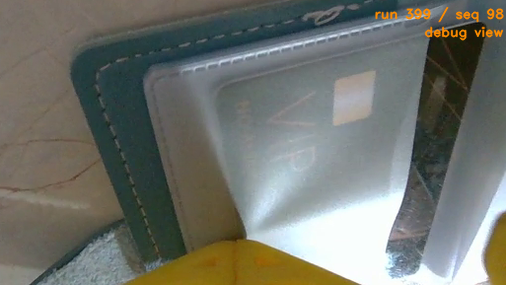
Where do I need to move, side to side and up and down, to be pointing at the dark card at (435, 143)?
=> right: 46 mm; up: 28 mm
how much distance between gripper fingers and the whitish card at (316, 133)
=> approximately 38 mm
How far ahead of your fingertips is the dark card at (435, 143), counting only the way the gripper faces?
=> approximately 8 mm
